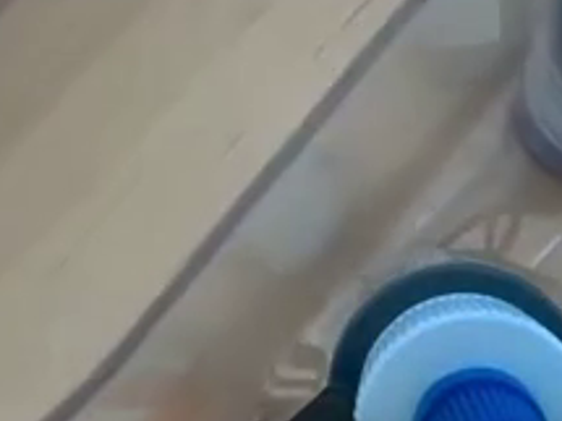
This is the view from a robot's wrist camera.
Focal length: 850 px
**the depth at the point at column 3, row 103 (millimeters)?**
225 millimeters

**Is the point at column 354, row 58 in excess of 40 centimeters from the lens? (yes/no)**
No

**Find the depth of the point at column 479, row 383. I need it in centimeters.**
8.3 centimeters

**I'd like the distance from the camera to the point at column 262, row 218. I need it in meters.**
0.213 meters

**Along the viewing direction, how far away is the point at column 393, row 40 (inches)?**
8.4 inches

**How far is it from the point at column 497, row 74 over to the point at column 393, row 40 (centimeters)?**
2.7 centimeters

